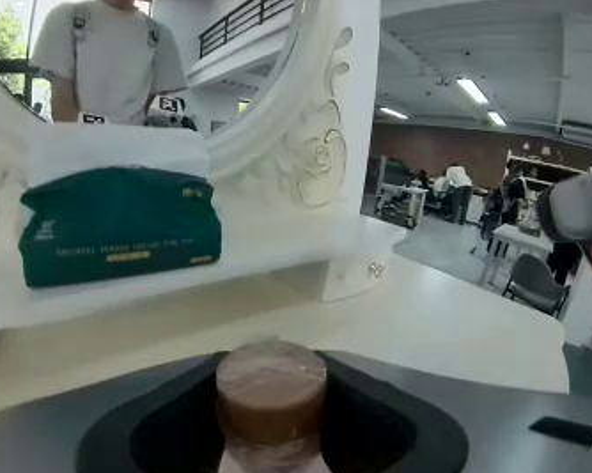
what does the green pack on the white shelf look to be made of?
It looks like thin, flexible plastic wrapping.
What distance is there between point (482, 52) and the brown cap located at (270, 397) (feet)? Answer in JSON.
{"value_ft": 13.5}
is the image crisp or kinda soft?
It's fairly soft, with little fine detail in the background.
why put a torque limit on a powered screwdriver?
It stops the driver from overtightening and stripping or breaking the screw.
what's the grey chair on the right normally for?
sitting on
